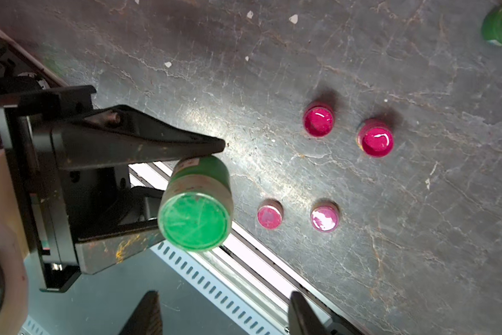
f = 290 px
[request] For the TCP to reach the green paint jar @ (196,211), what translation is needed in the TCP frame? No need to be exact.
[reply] left by 1 cm, up by 1 cm and forward by 4 cm
